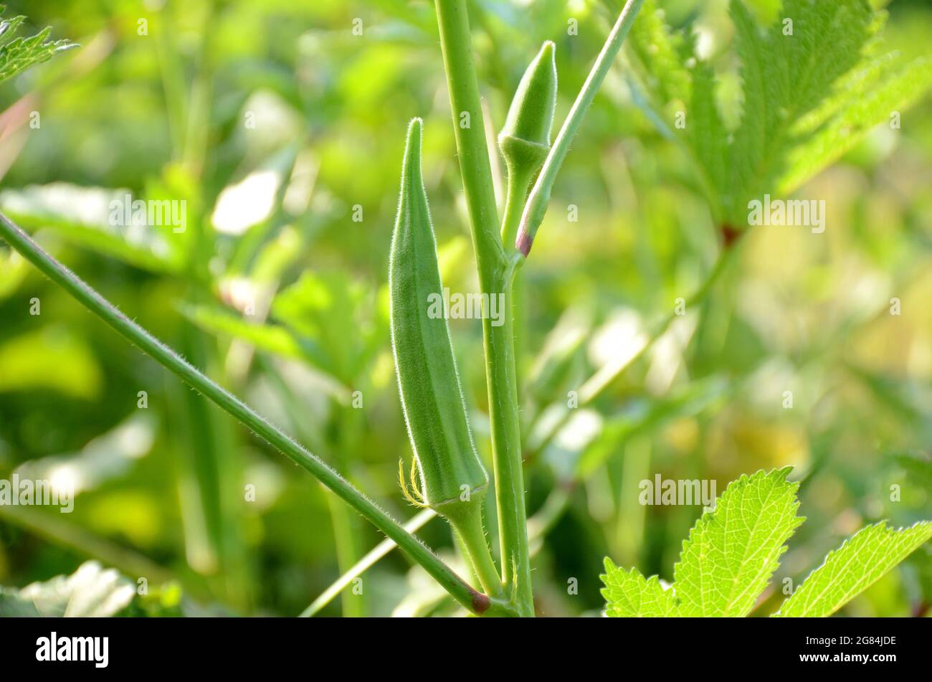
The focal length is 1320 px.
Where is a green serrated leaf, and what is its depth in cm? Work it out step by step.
Location: (736, 545)
Opposite edges: (692, 614), (788, 469)
Apparent size = sqrt((788 - 692)**2 + (614 - 469)**2) = 174 px
Real size ~ 5.0 cm
Depth = focal length * real size / apparent size = 1320 * 5.0 / 174 = 37.9 cm
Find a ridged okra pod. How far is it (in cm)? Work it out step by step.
Location: (434, 372)
Opposite edges: (411, 122), (485, 588)
Apparent size = sqrt((485 - 411)**2 + (588 - 122)**2) = 472 px
Real size ~ 13.5 cm
Depth = focal length * real size / apparent size = 1320 * 13.5 / 472 = 37.8 cm
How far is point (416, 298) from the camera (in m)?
0.380
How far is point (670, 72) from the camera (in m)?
0.451
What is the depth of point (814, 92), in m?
0.437
